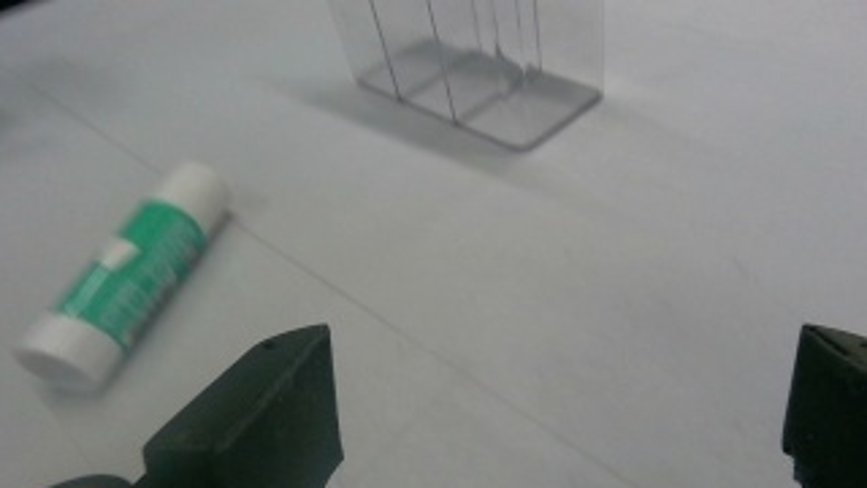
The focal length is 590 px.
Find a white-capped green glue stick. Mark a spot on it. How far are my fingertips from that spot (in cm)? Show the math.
Where the fingertips would meet: at (555, 359), depth ≈ 11.2 cm
White-capped green glue stick: at (79, 340), depth ≈ 18.9 cm
Ahead = object depth − fingertip depth = 18.9 − 11.2 = 7.7 cm
Right of the fingertips ≈ -14.7 cm
Down from the fingertips ≈ -0.1 cm
Distance = √(ahead² + right² + down²) = √(7.7² + (-14.7)² + (-0.1)²) = 16.6 cm
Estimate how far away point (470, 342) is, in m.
0.19
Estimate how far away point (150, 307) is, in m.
0.21
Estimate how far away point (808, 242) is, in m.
0.20
